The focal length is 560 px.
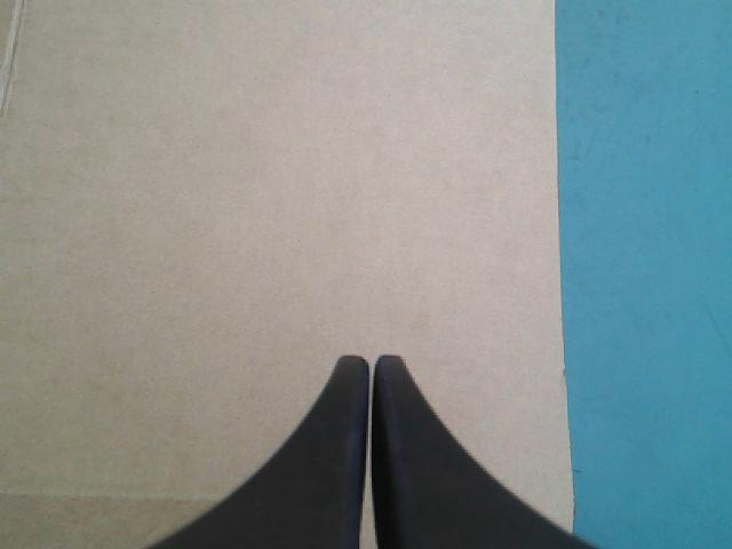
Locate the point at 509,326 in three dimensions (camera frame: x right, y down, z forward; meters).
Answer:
(0.072, 0.039, 0.279)

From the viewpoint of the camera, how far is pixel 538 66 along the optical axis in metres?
0.314

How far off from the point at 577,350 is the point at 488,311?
0.153 feet

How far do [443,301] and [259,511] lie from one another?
21.9 cm

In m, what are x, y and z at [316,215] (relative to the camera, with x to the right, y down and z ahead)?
(-0.024, -0.016, 0.284)

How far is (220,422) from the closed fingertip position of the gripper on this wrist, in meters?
0.157

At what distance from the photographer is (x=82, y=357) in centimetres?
25.7

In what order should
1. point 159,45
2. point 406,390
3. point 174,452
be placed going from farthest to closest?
point 159,45, point 174,452, point 406,390

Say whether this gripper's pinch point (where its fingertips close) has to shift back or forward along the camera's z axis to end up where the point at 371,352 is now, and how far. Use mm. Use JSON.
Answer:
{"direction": "forward", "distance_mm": 148}

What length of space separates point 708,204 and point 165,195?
0.281 m

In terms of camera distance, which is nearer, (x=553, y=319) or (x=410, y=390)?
(x=410, y=390)

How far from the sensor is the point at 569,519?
10.30 inches

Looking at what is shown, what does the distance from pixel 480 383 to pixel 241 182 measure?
0.502ft

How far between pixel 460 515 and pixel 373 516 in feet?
0.668

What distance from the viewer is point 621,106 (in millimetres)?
311

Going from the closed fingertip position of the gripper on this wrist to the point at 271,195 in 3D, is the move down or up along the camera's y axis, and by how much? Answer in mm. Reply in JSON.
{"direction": "up", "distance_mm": 58}

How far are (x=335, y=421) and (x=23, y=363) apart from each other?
221mm

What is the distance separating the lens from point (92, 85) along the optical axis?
0.939 ft

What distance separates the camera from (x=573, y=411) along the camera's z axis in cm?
27.2

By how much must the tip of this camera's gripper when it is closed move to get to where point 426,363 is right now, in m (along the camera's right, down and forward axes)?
(0.028, 0.023, 0.149)

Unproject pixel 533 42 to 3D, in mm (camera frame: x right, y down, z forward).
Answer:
(94, -114, 317)

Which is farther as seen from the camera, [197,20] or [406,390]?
[197,20]

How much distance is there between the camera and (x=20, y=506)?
0.242 m

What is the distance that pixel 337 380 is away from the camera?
105mm

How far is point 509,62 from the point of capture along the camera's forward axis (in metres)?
0.314

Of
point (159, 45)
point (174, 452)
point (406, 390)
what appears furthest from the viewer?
point (159, 45)
